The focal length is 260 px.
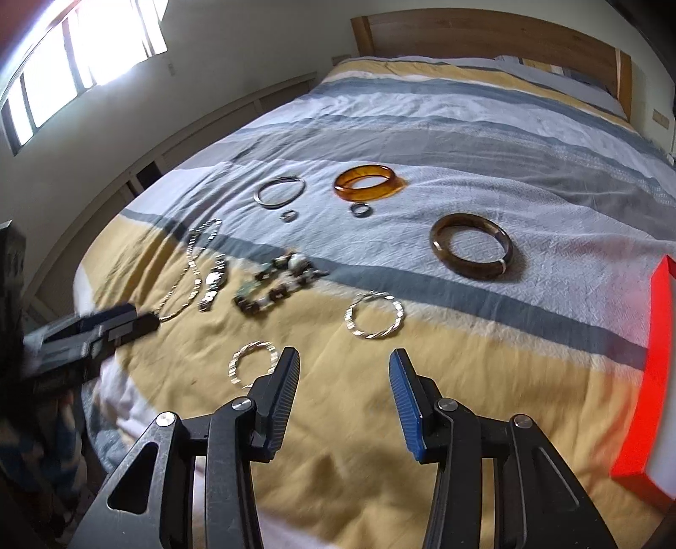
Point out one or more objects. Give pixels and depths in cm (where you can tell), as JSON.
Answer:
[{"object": "bed", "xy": [464, 139], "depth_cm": 34.0}, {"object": "red box", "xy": [646, 372]}]

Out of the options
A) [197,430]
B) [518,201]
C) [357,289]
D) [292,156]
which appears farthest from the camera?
[292,156]

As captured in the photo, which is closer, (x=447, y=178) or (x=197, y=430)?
(x=197, y=430)

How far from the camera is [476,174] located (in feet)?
0.876

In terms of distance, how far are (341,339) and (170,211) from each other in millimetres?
418

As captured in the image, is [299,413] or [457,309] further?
[457,309]

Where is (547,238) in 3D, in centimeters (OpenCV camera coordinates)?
(19.1, -4.6, 18.6)

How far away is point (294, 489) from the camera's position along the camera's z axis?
0.112m

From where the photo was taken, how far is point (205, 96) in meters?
1.002

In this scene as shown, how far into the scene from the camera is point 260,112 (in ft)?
4.466

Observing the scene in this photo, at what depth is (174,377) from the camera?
0.180 m

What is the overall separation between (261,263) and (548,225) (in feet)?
0.962

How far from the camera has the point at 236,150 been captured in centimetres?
52.9

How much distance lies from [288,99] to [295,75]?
220mm

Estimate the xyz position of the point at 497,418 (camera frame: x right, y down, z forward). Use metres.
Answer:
(0.088, 0.075, 0.116)

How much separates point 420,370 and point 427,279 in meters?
0.073

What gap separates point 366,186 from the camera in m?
0.289

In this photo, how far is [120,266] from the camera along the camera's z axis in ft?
1.075
